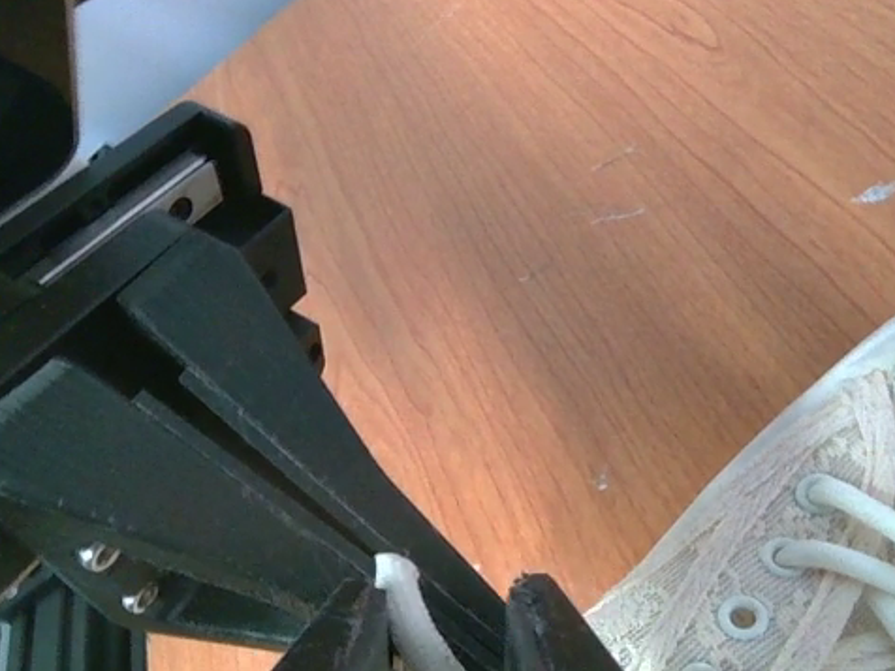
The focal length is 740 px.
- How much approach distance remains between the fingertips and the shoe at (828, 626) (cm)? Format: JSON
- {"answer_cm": 2.8}
